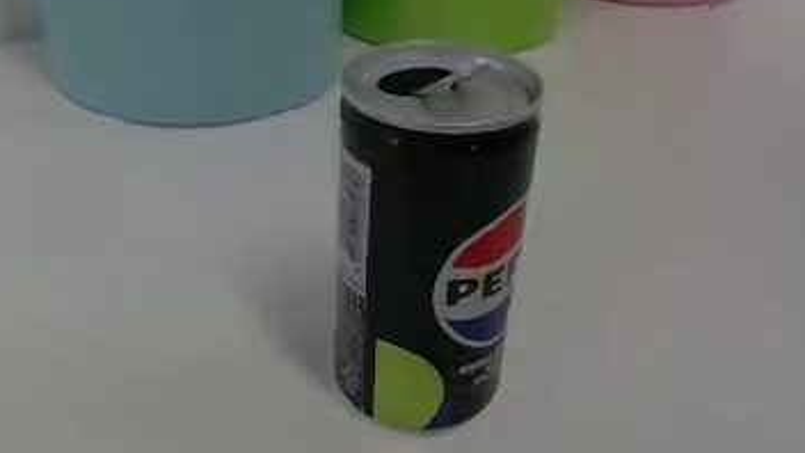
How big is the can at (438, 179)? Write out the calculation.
True span ≈ 11.1 cm
Edges: (433, 429), (442, 45)
Apparent span = √((442 - 433)² + (429 - 45)²) = 384 px
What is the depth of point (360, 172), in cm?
22.8
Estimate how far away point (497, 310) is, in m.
0.25
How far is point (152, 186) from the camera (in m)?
0.38
